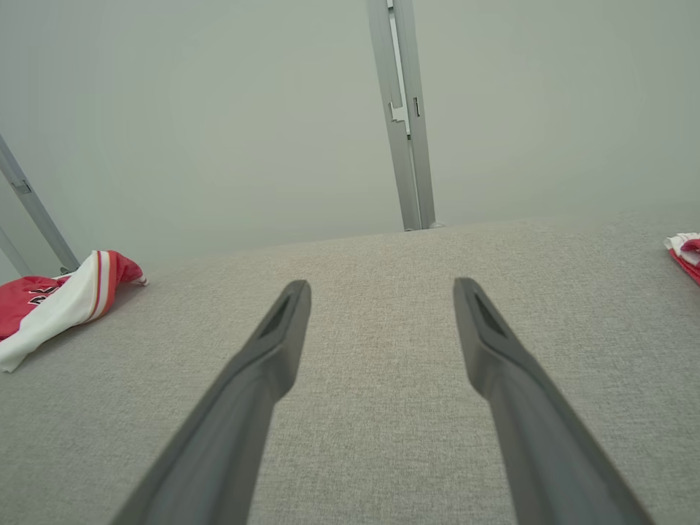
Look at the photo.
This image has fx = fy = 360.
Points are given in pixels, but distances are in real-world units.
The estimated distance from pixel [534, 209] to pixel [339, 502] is 61.3 cm.
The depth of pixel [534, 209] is 64.5 cm.
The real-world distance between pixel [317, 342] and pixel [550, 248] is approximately 24.9 cm.
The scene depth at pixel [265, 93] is 66.8 cm.
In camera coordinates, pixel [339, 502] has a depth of 19.5 cm.
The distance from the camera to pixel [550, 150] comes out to 59.6 cm.
